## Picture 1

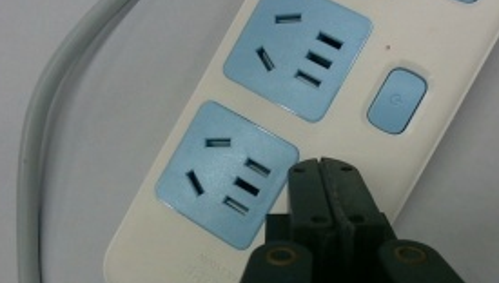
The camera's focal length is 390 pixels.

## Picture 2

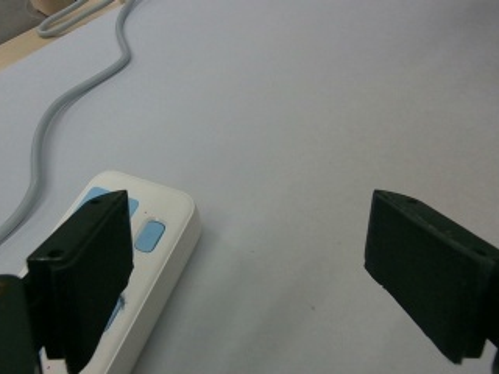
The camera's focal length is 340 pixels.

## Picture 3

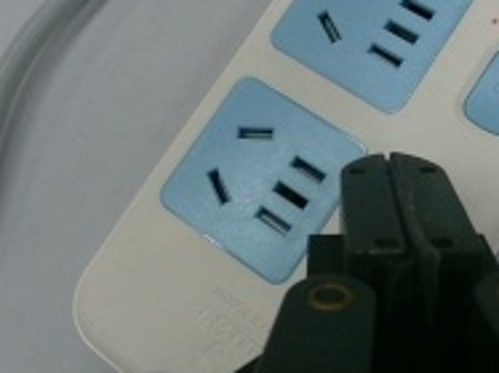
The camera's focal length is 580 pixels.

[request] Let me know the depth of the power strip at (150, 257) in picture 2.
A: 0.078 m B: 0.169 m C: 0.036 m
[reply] B
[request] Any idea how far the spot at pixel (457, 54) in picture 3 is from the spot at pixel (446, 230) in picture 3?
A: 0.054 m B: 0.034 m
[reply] A
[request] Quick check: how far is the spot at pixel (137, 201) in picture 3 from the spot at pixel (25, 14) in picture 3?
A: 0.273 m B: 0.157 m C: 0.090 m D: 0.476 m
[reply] C
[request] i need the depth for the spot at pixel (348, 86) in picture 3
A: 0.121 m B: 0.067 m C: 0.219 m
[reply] A
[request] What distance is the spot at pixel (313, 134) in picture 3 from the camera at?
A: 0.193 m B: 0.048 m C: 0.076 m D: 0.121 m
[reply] D
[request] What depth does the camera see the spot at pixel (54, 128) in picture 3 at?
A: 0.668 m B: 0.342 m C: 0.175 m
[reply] C
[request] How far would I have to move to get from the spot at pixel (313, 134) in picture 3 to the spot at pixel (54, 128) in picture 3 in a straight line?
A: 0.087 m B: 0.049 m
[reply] A
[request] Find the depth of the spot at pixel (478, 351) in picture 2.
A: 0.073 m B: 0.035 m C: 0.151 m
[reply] A
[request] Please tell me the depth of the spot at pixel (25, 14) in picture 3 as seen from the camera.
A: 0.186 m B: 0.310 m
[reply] A
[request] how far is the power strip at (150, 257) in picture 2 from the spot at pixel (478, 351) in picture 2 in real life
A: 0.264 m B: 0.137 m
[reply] B
